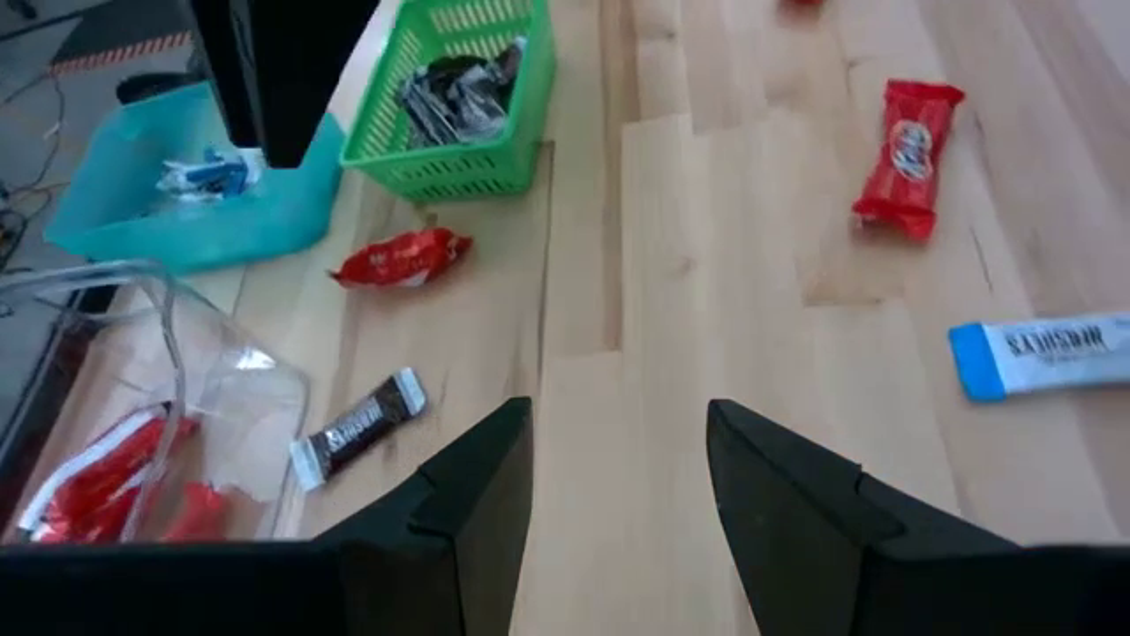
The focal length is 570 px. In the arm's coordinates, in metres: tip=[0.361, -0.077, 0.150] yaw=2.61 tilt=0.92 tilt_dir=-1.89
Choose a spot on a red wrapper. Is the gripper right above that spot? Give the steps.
Red wrapper: at (901, 191)
Where the gripper would land: (696, 553)
Offset right in the picture ≈ 0.116 m
Offset up in the picture ≈ 0.152 m
Picture right, in the arm's axes = (cos(yaw), sin(yaw)) = (cos(2.61), sin(2.61)) = (-0.862, 0.507)
Picture up, in the arm's axes = (-sin(yaw), cos(yaw)) = (-0.507, -0.862)
Move = offset right · picture right + offset up · picture up = 0.116 · (-0.862, 0.507) + 0.152 · (-0.507, -0.862) = (-0.177, -0.072) m
Target = tip + move = (0.361, -0.077) + (-0.177, -0.072) = (0.184, -0.149) m
Distance to move = √((-0.177)² + (-0.072)²) = 0.191 m
Lined up (within 0.02 m)? 0.191 ≥ 0.02, so no
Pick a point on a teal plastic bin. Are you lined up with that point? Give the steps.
Teal plastic bin: at (249, 221)
Where the gripper would land: (696, 553)
Offset right in the picture ≈ -0.253 m
Offset up in the picture ≈ 0.203 m
Picture right, in the arm's axes = (cos(yaw), sin(yaw)) = (cos(2.61), sin(2.61)) = (-0.862, 0.507)
Picture up, in the arm's axes = (-sin(yaw), cos(yaw)) = (-0.507, -0.862)
Move = offset right · picture right + offset up · picture up = -0.253 · (-0.862, 0.507) + 0.203 · (-0.507, -0.862) = (0.115, -0.303) m
Target = tip + move = (0.361, -0.077) + (0.115, -0.303) = (0.476, -0.380) m
Distance to move = √(0.115² + (-0.303)²) = 0.324 m
Lined up (within 0.02 m)? 0.324 ≥ 0.02, so no
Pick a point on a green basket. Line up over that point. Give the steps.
Green basket: at (445, 27)
Where the gripper would land: (696, 553)
Offset right in the picture ≈ -0.131 m
Offset up in the picture ≈ 0.350 m
Picture right, in the arm's axes = (cos(yaw), sin(yaw)) = (cos(2.61), sin(2.61)) = (-0.862, 0.507)
Picture up, in the arm's axes = (-sin(yaw), cos(yaw)) = (-0.507, -0.862)
Move = offset right · picture right + offset up · picture up = -0.131 · (-0.862, 0.507) + 0.350 · (-0.507, -0.862) = (-0.065, -0.368) m
Target = tip + move = (0.361, -0.077) + (-0.065, -0.368) = (0.296, -0.445) m
Distance to move = √((-0.065)² + (-0.368)²) = 0.374 m
Lined up before moving (within 0.02 m)? 0.374 ≥ 0.02, so no
